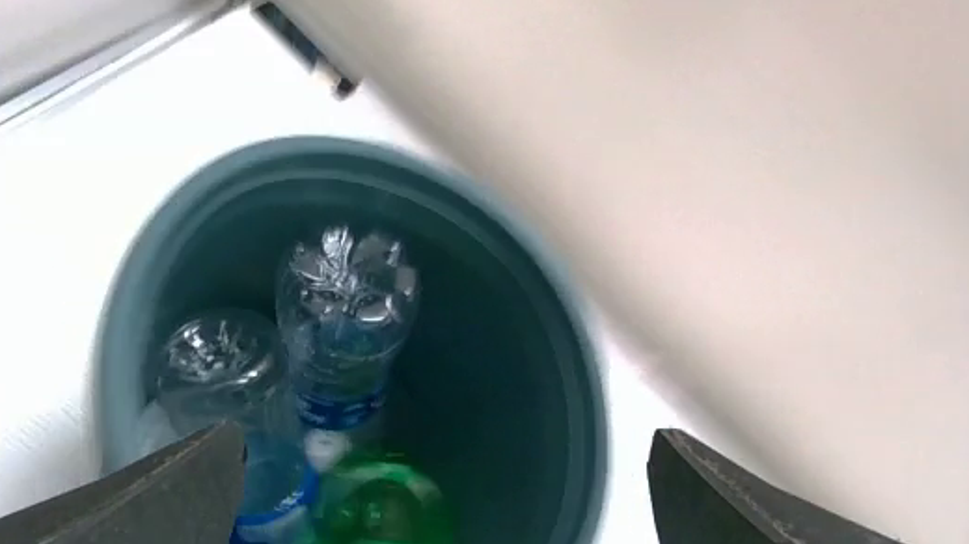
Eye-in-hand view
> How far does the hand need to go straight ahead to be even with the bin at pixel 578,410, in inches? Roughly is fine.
5 in
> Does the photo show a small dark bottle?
No
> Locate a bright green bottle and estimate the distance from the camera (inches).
375,535, 16 in
